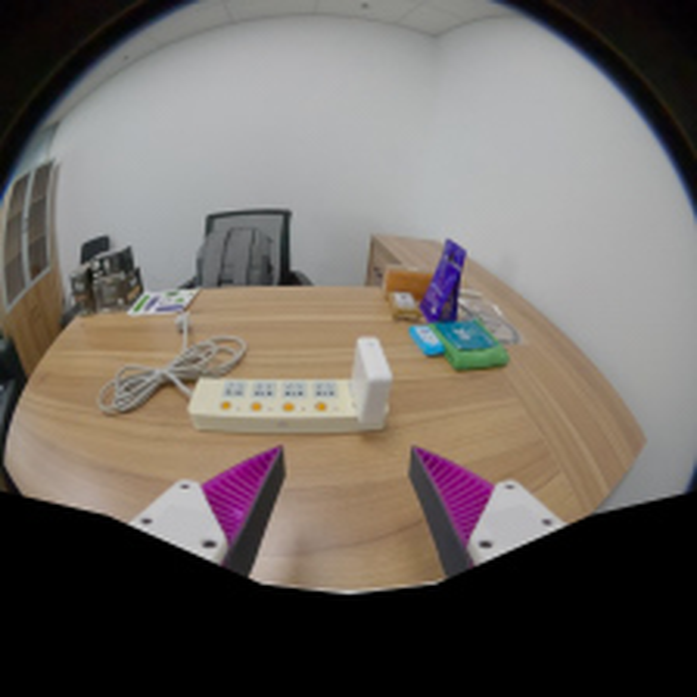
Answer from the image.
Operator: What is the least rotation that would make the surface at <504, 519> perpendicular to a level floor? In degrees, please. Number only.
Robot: 53
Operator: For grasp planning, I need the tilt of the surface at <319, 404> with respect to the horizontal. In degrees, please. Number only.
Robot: 2
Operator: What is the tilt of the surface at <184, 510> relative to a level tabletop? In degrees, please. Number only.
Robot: 34
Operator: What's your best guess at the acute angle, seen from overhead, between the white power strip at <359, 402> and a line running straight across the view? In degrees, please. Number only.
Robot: 4
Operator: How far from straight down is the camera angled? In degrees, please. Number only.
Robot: 55
